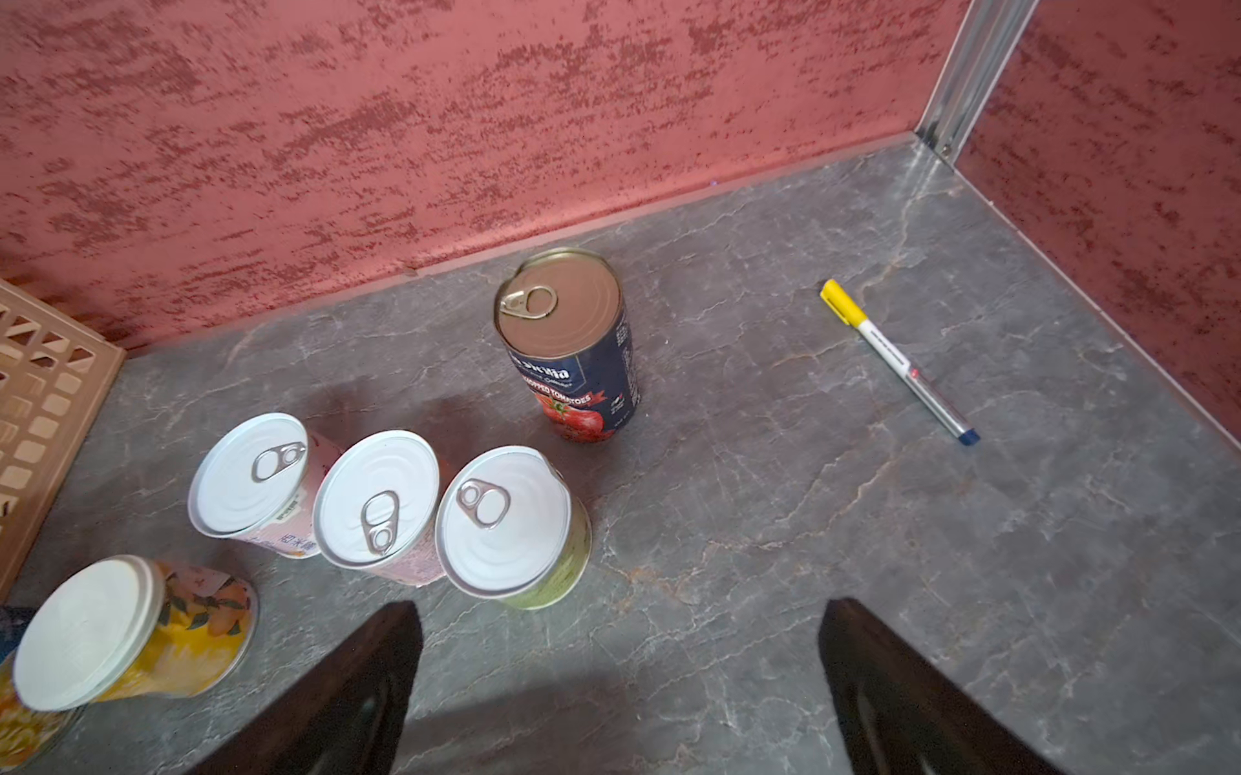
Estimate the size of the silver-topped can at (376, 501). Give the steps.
True size ≈ 7.8 cm
Endpoints: (374, 434), (379, 575)
Size in pixels = √((379 − 374)² + (575 − 434)²) = 141 px
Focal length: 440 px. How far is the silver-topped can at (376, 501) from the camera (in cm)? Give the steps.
Distance from the camera = focal length × true size / size in pixels = 440 × 7.8 / 141 = 24.3 cm
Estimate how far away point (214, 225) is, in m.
0.38
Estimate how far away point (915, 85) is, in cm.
42.6
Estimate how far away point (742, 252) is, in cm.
38.4
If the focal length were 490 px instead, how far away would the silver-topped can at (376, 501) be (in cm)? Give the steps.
Distance from the camera = focal length × true size / size in pixels = 490 × 7.8 / 141 = 27.1 cm
